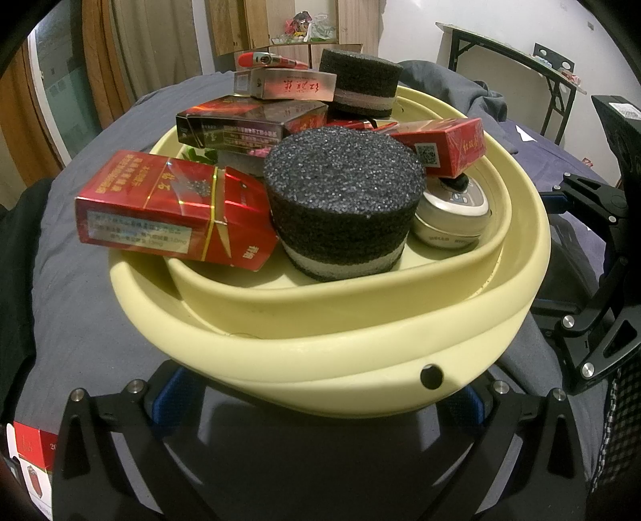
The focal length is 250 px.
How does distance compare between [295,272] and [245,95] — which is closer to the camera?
[295,272]

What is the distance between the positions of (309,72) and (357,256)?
0.466ft

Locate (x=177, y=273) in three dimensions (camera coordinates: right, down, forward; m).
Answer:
(-0.059, 0.004, 0.093)

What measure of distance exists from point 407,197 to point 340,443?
101 mm

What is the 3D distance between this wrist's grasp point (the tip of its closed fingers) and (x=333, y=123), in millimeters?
151

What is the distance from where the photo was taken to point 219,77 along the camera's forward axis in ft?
1.184

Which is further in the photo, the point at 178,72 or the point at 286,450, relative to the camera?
the point at 178,72

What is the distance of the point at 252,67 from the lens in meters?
0.113

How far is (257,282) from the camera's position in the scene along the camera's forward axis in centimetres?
11.6

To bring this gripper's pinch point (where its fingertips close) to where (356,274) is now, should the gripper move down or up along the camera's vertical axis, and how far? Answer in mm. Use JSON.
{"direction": "up", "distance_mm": 30}

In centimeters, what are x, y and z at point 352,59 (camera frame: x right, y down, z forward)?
(2.6, -15.1, 13.5)

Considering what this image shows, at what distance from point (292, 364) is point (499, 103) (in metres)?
0.362

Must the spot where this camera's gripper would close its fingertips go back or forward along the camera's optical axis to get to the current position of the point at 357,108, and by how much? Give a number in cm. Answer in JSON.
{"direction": "forward", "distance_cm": 3.5}

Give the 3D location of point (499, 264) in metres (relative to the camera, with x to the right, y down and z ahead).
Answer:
(0.098, 0.001, 0.106)

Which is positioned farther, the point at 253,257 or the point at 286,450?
the point at 253,257

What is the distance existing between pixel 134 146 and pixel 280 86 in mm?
226

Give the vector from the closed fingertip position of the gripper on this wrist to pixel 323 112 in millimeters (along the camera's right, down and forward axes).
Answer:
(4, -133, 8)

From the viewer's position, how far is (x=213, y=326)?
0.098m

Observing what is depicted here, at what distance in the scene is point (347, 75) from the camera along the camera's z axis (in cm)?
14.5

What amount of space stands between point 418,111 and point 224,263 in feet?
0.709

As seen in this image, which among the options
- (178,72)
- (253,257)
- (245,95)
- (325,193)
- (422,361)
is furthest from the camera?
(178,72)

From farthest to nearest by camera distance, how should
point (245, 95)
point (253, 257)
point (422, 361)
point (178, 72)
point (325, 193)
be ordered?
point (178, 72) > point (245, 95) > point (253, 257) > point (325, 193) > point (422, 361)

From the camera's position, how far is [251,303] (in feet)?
0.273

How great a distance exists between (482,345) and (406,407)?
31 millimetres

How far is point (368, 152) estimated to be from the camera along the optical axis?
98 mm

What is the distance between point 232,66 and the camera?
144.9 centimetres

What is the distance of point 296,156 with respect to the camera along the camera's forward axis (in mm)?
95
